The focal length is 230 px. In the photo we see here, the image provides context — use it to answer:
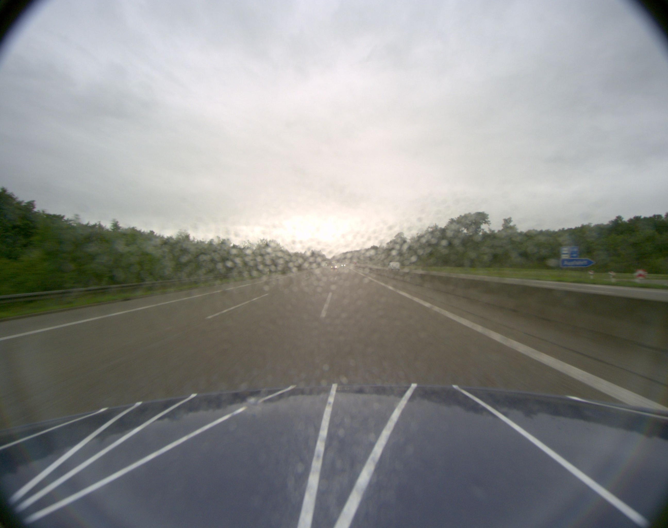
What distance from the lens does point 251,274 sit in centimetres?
3656

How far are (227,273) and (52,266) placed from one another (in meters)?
19.8

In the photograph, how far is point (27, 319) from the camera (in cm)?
831

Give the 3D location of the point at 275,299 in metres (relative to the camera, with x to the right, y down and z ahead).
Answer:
(-2.99, 1.64, 11.79)

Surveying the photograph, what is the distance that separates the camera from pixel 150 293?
14399mm

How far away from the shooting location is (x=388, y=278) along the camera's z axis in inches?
953

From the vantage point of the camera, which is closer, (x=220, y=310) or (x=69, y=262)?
(x=220, y=310)

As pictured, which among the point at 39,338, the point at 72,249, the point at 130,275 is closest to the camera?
the point at 39,338

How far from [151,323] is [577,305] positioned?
448 inches

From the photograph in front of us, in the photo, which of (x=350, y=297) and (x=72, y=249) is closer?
(x=350, y=297)

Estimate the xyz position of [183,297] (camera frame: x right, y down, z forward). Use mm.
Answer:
(-8803, 1795, 13611)

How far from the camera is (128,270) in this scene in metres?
17.1

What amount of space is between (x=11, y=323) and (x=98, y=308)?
8.71 ft

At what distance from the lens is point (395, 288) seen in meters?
15.1

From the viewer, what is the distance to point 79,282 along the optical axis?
14.1 metres

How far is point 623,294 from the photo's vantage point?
13.0 meters

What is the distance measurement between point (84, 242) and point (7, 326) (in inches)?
356

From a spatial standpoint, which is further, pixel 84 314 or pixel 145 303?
pixel 145 303

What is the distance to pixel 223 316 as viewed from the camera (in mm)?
8078

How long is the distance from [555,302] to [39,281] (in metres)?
27.0

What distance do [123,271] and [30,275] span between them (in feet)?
15.2

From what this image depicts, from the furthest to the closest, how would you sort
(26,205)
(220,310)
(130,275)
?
(26,205)
(130,275)
(220,310)

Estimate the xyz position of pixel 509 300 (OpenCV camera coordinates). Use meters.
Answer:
(5.45, 1.06, 7.34)
